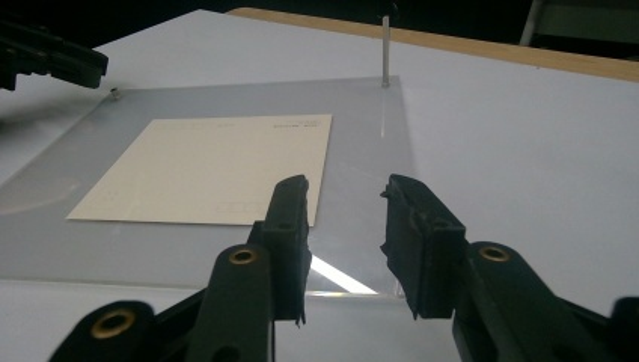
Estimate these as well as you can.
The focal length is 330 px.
The difference in camera distance, the point at (x=299, y=115) minus the point at (x=427, y=175), is 7.6 cm.
The distance between the lens and the point at (x=247, y=225) is 21.9 cm.
Looking at the point at (x=366, y=202) and the point at (x=94, y=183), the one further back is the point at (x=94, y=183).
Going straight from the point at (x=427, y=175) to the point at (x=553, y=228) covers 8.2 cm.
Judging by eye, the point at (x=439, y=227) is 7.2 cm from the camera.
